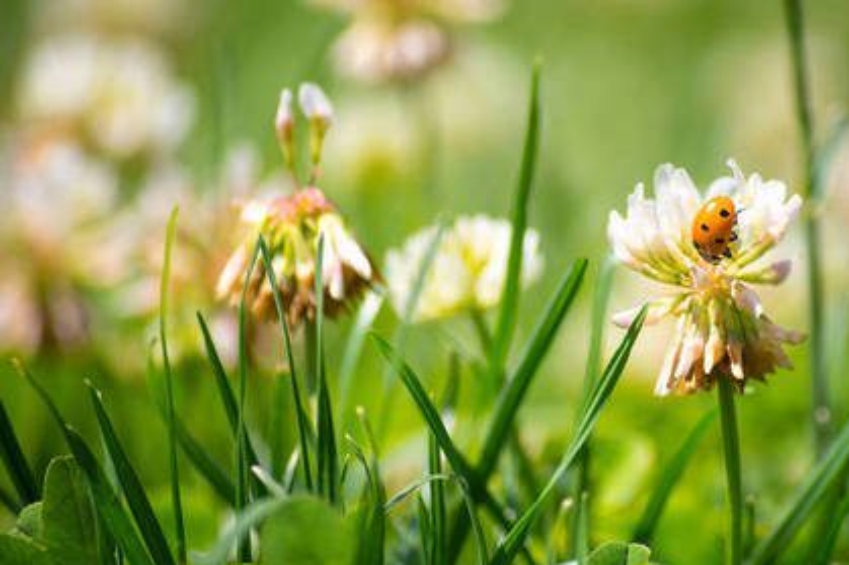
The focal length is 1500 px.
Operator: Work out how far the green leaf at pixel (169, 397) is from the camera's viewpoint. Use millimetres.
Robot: 138
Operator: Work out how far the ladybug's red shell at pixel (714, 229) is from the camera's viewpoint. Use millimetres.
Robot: 133
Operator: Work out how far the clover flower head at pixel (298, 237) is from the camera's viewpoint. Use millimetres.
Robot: 146
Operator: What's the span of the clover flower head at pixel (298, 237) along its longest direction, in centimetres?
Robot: 2.3
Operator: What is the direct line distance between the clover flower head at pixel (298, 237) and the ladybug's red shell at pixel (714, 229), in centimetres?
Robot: 4.1
